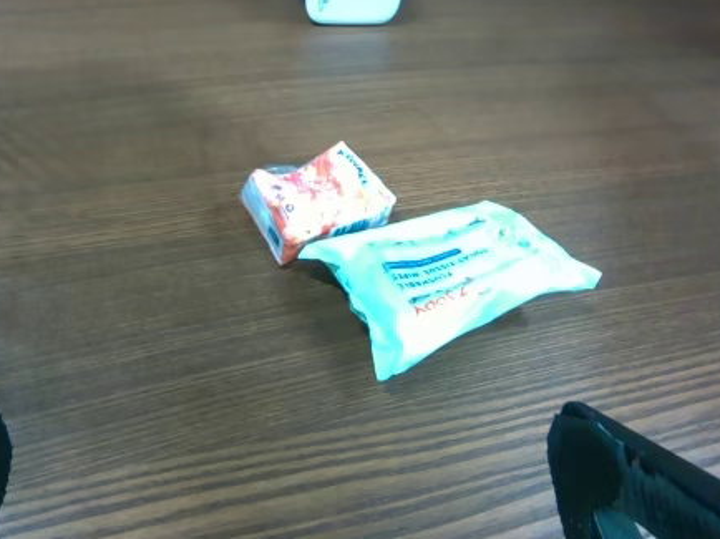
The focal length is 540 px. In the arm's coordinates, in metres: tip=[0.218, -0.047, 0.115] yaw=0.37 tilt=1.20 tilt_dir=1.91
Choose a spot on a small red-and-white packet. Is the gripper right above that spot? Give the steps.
Small red-and-white packet: pixel (317, 199)
Where the gripper would land: below the image
Error right in the image ≈ 0.027 m
Error up in the image ≈ 0.171 m
Image right, in the arm's axes = (cos(yaw), sin(yaw)) = (cos(0.37), sin(0.37)) = (0.932, 0.362)
Image up, in the arm's axes = (-sin(yaw), cos(yaw)) = (-0.362, 0.932)
Move = error right × image right + error up × image up = 0.027 × (0.932, 0.362) + 0.171 × (-0.362, 0.932) = (-0.037, 0.169) m
Goal = tip + move = (0.218, -0.047) + (-0.037, 0.169) = (0.181, 0.122) m
Distance to move = √((-0.037)² + 0.169²) = 0.173 m
Lined up (within 0.02 m)? 0.173 ≥ 0.02, so no
